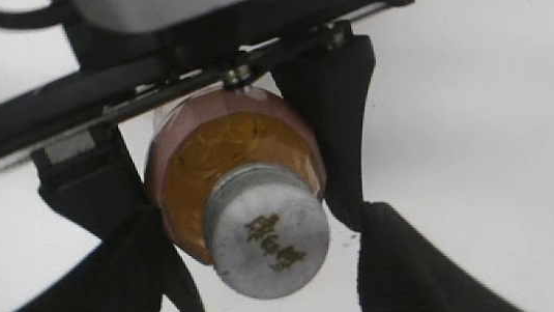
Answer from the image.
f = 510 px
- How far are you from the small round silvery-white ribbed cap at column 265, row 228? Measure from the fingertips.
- 0.3 inches
